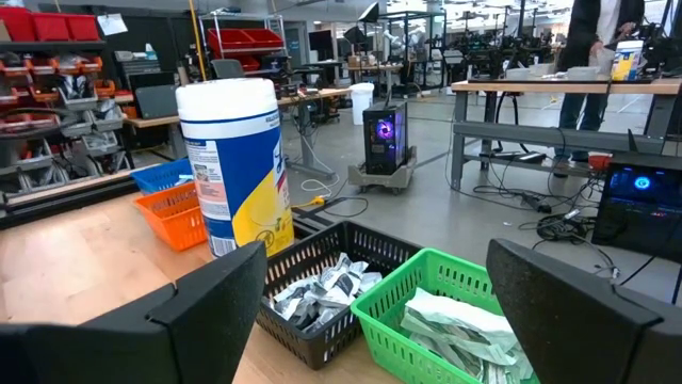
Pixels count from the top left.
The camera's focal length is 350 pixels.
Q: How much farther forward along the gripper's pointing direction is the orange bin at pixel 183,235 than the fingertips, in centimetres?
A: About 30.3 centimetres.
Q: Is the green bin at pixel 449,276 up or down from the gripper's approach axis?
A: Down.
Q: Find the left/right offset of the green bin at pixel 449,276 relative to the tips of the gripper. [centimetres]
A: Right: 8.7 centimetres.
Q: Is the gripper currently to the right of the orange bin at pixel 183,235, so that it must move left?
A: Yes.
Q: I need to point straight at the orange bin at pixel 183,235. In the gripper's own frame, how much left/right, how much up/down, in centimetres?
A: Left: 21.8 centimetres, down: 15.2 centimetres.
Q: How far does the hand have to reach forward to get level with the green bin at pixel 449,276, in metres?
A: About 0.173 metres.
